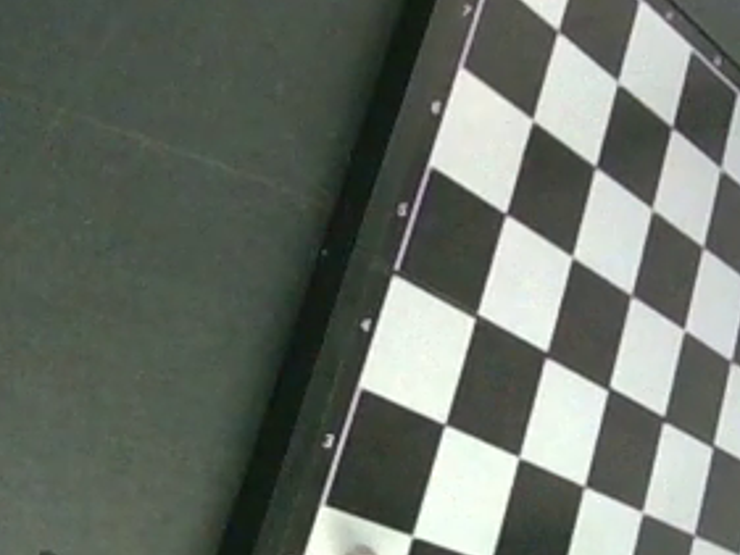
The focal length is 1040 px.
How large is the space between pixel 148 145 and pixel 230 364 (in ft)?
0.19

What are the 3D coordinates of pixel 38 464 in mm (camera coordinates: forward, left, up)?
(232, 74, -42)

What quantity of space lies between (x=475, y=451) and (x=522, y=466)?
21 millimetres

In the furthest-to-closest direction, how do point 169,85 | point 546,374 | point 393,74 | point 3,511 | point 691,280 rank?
point 691,280
point 546,374
point 393,74
point 169,85
point 3,511

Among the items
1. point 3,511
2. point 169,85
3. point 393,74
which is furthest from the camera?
point 393,74

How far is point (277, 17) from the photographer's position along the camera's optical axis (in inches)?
10.77

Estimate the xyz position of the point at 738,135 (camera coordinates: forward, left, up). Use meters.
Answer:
(0.381, -0.137, 0.053)

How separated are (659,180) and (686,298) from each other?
0.04 m

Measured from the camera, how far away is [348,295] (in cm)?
27.0

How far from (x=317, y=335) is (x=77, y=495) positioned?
71mm

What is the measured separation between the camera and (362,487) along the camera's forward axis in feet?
0.88

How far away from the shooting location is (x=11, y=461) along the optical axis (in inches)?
8.98

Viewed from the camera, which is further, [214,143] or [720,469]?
[720,469]

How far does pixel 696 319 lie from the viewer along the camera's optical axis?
36.1 centimetres

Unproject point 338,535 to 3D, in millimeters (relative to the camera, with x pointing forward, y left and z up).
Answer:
(263, 8, -66)

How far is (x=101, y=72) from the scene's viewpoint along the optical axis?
243 mm

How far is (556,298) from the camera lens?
0.32 metres

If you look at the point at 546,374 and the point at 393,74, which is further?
the point at 546,374

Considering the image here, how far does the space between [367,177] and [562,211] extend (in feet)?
0.24

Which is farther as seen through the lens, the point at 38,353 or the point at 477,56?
the point at 477,56

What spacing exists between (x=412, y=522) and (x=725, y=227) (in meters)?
0.17

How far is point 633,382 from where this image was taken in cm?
33.8

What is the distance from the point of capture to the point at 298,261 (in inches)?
10.86
